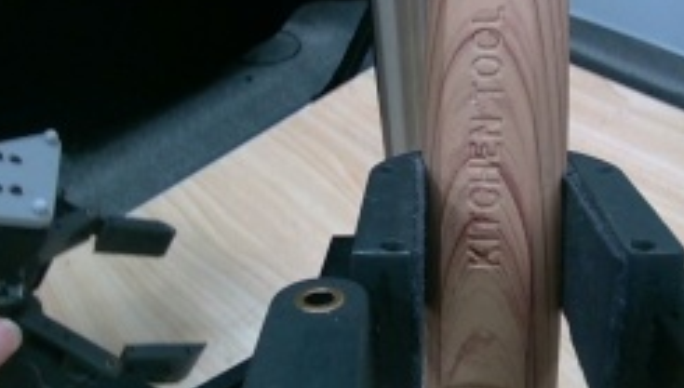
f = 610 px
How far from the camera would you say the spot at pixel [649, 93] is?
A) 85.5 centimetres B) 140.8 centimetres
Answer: B
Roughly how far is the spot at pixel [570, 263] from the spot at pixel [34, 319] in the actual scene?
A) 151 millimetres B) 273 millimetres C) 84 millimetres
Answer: B
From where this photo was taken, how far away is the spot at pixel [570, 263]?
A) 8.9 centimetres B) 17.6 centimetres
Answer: A
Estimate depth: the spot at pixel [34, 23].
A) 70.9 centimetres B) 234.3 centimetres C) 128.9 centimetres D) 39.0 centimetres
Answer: C
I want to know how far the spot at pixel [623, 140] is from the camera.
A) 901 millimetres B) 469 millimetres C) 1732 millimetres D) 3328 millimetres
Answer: B
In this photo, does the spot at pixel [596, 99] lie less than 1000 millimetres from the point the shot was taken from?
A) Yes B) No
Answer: A
